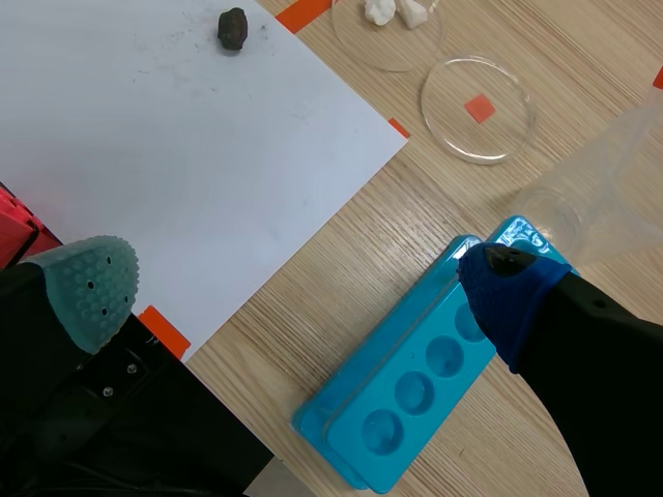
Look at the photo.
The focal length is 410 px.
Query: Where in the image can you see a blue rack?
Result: <415, 393>
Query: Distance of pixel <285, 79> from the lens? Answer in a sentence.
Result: Pixel <285, 79> is at a depth of 287 millimeters.
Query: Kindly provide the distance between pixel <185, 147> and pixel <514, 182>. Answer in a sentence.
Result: The segment joining pixel <185, 147> and pixel <514, 182> has a length of 233 millimeters.
